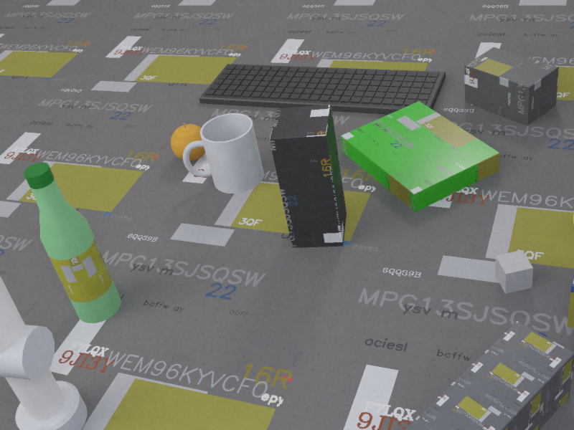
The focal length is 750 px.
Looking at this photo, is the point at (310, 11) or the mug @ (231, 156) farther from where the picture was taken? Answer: point at (310, 11)
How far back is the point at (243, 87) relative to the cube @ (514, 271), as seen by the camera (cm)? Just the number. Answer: 49.6
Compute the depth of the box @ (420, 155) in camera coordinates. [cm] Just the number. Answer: 110.5
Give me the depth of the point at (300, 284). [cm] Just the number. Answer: 98.1
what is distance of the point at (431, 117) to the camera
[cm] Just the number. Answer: 117.7
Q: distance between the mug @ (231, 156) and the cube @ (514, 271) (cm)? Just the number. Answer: 44.9
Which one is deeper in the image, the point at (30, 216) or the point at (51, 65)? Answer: point at (51, 65)
